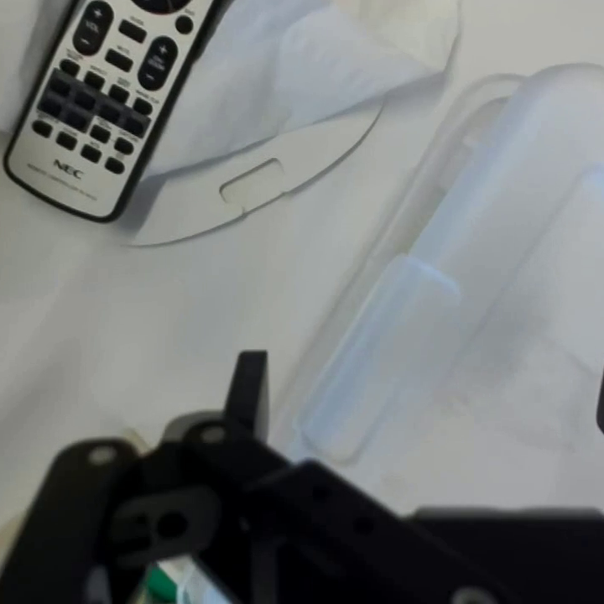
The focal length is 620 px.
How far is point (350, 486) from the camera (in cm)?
9.3
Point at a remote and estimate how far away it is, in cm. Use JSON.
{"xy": [128, 47], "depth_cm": 24.2}
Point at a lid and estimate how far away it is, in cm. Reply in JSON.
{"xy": [586, 173], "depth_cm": 17.1}
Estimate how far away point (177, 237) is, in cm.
27.8
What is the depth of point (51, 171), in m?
0.249
